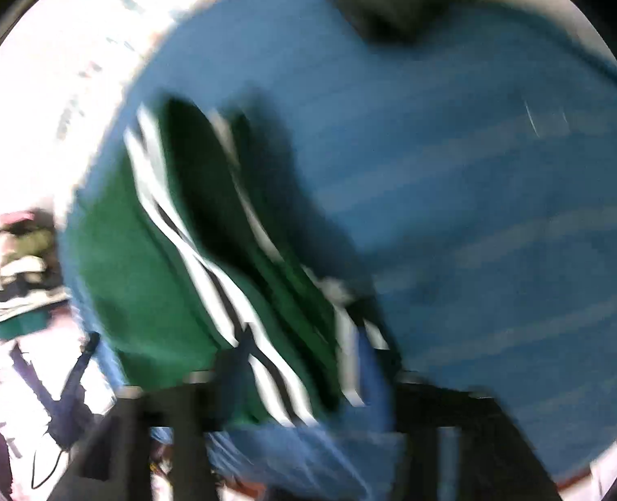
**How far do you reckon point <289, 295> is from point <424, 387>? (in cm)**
8.5 cm

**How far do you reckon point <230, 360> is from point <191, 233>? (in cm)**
7.6 cm

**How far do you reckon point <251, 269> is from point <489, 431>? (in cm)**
13.2 cm

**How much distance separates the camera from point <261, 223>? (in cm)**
13.6 cm

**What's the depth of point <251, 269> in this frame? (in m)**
0.136 m

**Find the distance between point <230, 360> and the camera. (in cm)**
8.6 cm

